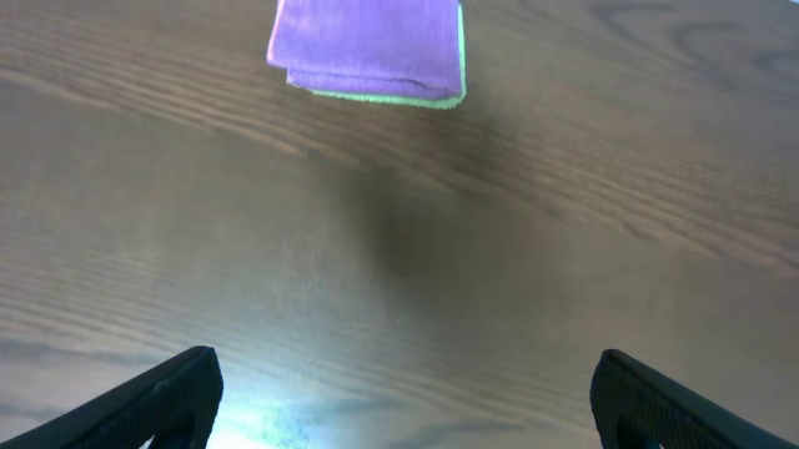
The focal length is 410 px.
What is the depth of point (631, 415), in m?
0.080
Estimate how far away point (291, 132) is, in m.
0.354
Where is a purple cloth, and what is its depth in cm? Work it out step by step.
Location: (376, 48)
Endpoints: (269, 49), (458, 49)
Size in pixels = 458 - 269 = 189 px
Physical size: about 15.6 cm
Distance = focal length * physical size / size in pixels = 410 * 15.6 / 189 = 33.8 cm
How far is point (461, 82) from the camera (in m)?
0.348
